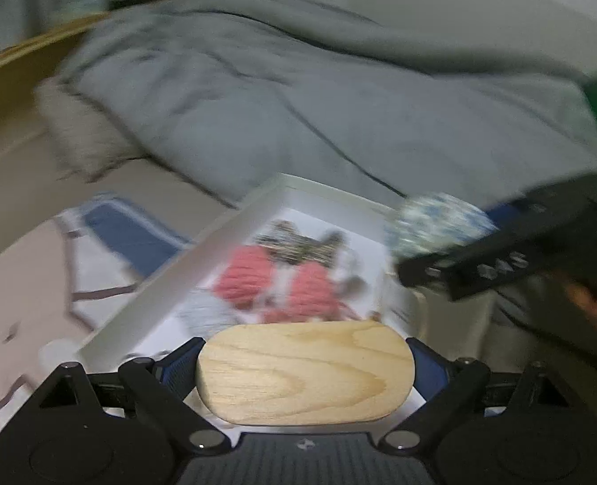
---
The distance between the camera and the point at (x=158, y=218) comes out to 46 cm.
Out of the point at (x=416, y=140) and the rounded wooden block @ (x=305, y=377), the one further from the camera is the point at (x=416, y=140).
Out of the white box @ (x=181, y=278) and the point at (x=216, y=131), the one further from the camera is the point at (x=216, y=131).
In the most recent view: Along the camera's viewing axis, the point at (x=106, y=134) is 58 cm out.
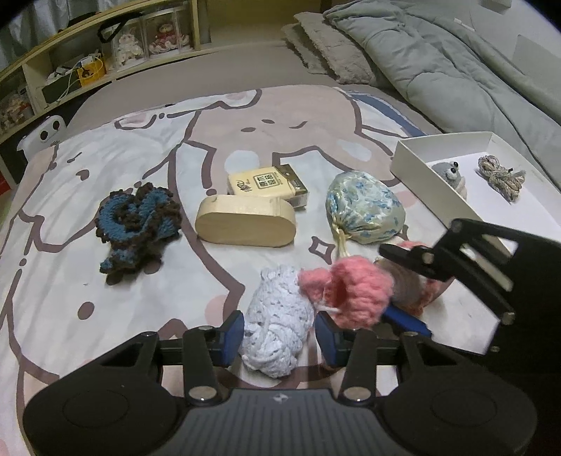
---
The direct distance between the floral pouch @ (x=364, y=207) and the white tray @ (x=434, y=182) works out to 10 cm.
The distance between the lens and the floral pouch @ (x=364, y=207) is 25 cm.
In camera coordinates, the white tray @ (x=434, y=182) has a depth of 26 cm.
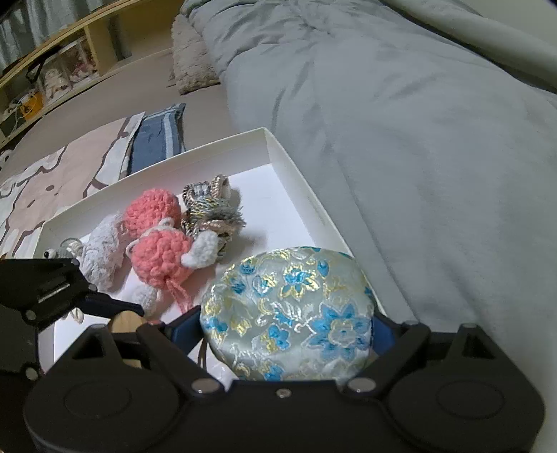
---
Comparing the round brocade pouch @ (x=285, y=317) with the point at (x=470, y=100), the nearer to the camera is the round brocade pouch @ (x=285, y=317).
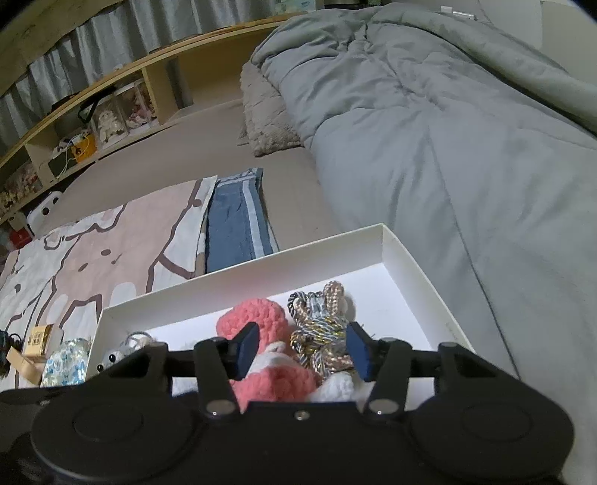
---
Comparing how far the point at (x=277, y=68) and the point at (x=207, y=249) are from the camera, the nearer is the point at (x=207, y=249).
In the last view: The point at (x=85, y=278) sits 36 cm from the camera.
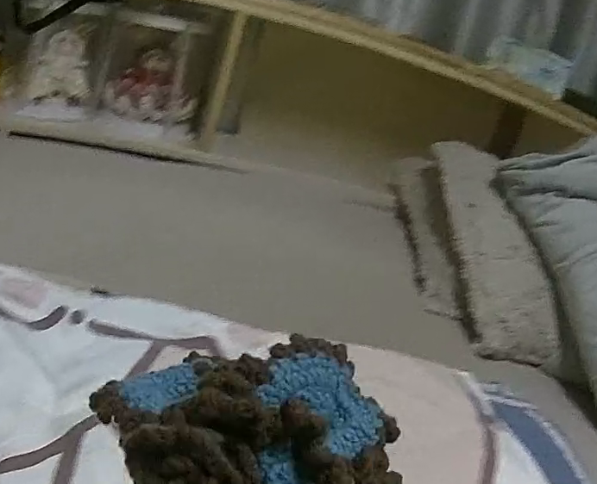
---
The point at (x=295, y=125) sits 135 cm from the camera.
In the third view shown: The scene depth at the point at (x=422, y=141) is 14 cm.
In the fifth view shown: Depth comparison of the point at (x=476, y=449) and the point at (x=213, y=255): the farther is the point at (x=213, y=255).
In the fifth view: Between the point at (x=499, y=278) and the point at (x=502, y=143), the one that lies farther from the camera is the point at (x=502, y=143).
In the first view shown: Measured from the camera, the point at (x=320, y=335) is 13 cm away.
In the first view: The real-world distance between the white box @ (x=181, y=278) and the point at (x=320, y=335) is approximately 22 cm.
